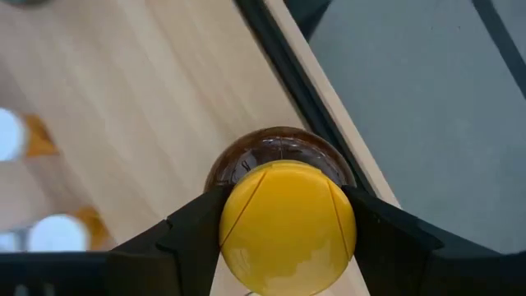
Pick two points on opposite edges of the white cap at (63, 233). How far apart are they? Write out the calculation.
True size ≈ 4.7 cm
Edges: (28, 233), (88, 233)
Apparent size = 88 − 28 = 60 px
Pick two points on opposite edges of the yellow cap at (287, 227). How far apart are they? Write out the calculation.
True size ≈ 4.4 cm
Edges: (220, 227), (355, 227)
Apparent size = 355 − 220 = 135 px
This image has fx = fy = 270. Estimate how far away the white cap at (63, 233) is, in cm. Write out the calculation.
Depth = focal length × true size ÷ apparent size = 270 × 4.7 ÷ 60 = 21.1 cm
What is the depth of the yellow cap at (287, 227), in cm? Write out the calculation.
Depth = focal length × true size ÷ apparent size = 270 × 4.4 ÷ 135 = 8.8 cm
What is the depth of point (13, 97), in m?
0.271
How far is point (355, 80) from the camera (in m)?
1.075
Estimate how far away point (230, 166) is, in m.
0.119
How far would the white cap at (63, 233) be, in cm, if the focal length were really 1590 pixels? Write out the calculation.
Depth = focal length × true size ÷ apparent size = 1590 × 4.7 ÷ 60 = 124.5 cm
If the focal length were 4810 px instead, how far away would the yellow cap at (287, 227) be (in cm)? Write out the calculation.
Depth = focal length × true size ÷ apparent size = 4810 × 4.4 ÷ 135 = 156.8 cm
